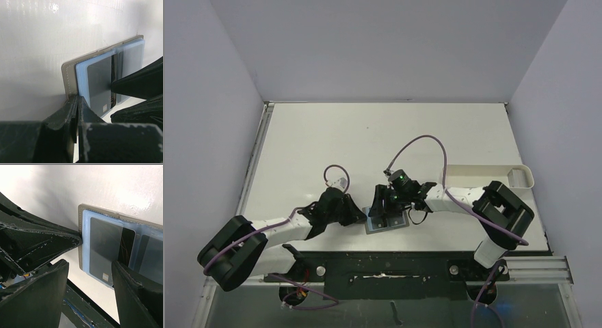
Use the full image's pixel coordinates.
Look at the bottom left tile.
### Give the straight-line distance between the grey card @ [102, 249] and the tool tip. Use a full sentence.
The distance separating the grey card @ [102, 249] from the fingertips is 0.021 m.

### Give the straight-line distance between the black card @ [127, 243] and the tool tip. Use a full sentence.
The distance separating the black card @ [127, 243] from the fingertips is 0.047 m.

